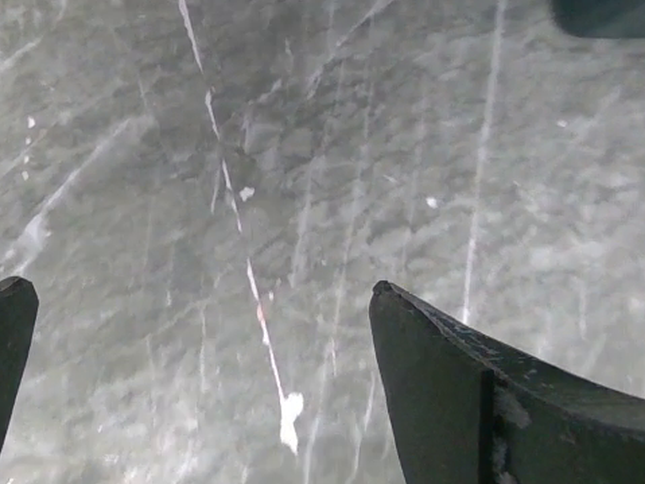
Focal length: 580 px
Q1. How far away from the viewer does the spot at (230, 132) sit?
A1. Close to 13.1 inches.

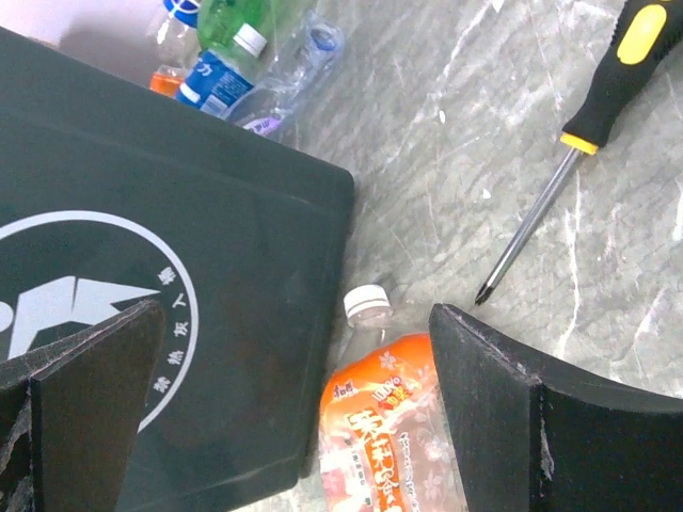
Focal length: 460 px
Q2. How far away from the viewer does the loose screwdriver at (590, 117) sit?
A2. Close to 9.0 inches.

